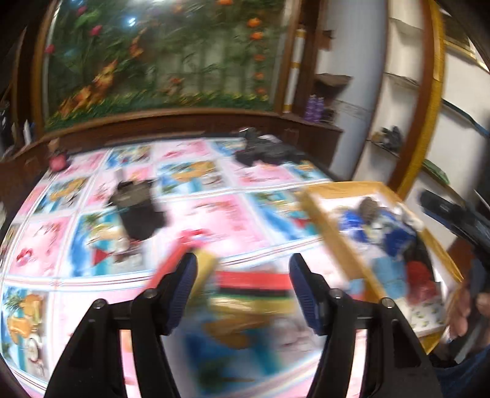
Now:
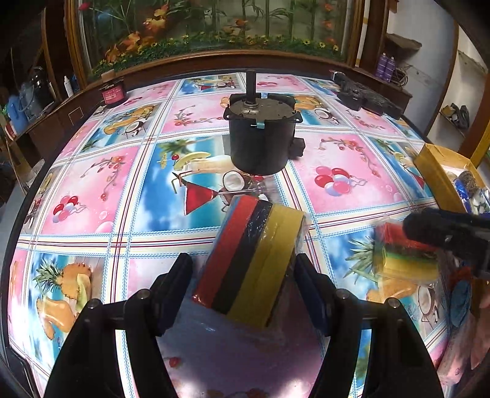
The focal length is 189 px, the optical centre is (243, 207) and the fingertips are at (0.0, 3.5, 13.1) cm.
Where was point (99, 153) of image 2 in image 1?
[46, 219]
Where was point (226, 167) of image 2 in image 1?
[120, 235]
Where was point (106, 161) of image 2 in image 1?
[49, 226]
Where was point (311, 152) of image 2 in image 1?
[183, 218]
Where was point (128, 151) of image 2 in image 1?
[64, 220]
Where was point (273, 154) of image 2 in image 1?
[144, 226]
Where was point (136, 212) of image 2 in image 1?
[66, 264]
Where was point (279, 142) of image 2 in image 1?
[147, 218]
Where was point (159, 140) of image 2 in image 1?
[83, 212]
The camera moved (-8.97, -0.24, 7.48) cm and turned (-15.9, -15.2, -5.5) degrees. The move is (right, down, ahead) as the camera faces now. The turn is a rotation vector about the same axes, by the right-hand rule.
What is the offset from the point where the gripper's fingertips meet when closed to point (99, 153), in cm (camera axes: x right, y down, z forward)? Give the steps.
In image 1: (46, 219)
Lens distortion: too large to triangulate
Depth by eye ≈ 19.8 cm
Right of the camera ≈ -19.8 cm
Down from the camera ≈ -7.4 cm
From the fingertips = (right, down, depth) - fingertips = (-19.8, -7.4, 19.8) - (0.0, 3.5, 13.1) = (-19.8, -10.9, 6.7) cm
Between the fingers? no
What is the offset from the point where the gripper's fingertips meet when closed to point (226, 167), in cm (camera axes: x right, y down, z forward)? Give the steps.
In image 1: (120, 235)
Lens distortion: too large to triangulate
Depth by eye ≈ 17.8 cm
Right of the camera = (x - centre x) * depth / focal length = (226 - 243) * 17.8 / 189 = -1.6 cm
Down from the camera = (y - centre y) * depth / focal length = (167 - 207) * 17.8 / 189 = -3.8 cm
From the fingertips = (right, down, depth) - fingertips = (-1.6, -3.8, 17.8) - (0.0, 3.5, 13.1) = (-1.6, -7.3, 4.7) cm
Between the fingers? no
